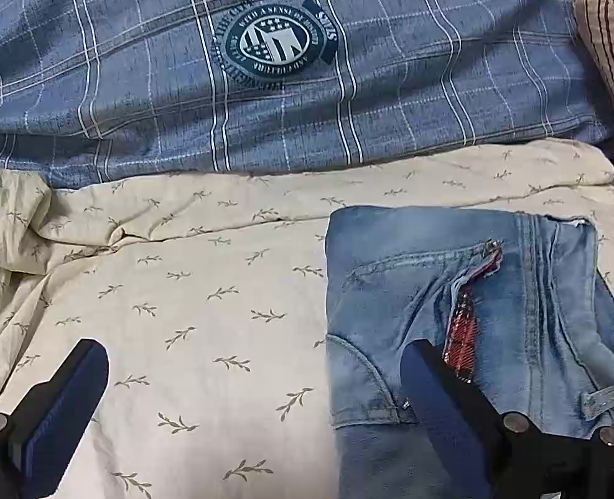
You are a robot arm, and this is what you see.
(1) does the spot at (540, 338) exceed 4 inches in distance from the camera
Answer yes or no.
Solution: yes
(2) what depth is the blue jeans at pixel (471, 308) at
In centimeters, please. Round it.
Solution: 19
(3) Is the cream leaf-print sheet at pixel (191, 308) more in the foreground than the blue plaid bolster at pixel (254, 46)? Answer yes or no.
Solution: yes
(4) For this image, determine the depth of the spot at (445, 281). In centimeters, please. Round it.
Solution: 21
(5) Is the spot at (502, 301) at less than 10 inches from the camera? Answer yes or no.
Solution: yes
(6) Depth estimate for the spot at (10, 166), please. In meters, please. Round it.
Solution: 0.38
